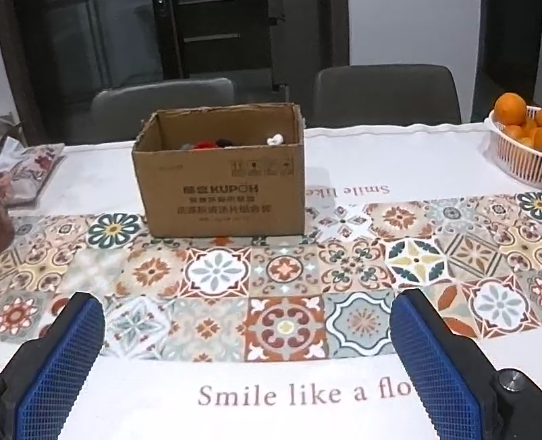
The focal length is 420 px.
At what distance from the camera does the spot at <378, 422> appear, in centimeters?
approx. 36.7 cm
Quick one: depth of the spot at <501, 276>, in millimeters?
approx. 503 mm
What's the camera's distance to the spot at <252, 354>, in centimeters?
approx. 44.5 cm
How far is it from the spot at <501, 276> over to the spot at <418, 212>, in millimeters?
approx. 176 mm
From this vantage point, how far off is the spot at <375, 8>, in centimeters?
approx. 145.1 cm
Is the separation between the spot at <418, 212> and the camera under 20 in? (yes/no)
no
